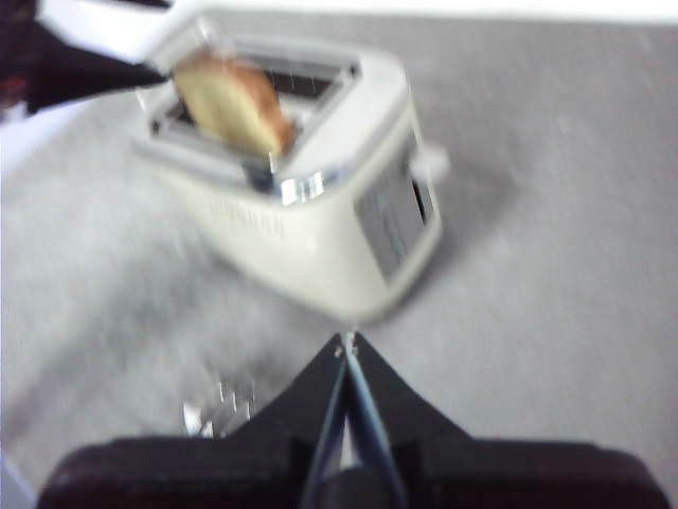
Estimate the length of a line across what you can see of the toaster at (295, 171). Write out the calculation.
True size: about 26.6 cm
Opposite edges: (133, 138), (436, 201)
Size in pixels = sqrt((436 - 133)^2 + (201 - 138)^2) = 309 px
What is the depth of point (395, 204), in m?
0.369
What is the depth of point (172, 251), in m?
0.588
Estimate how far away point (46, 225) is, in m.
0.707
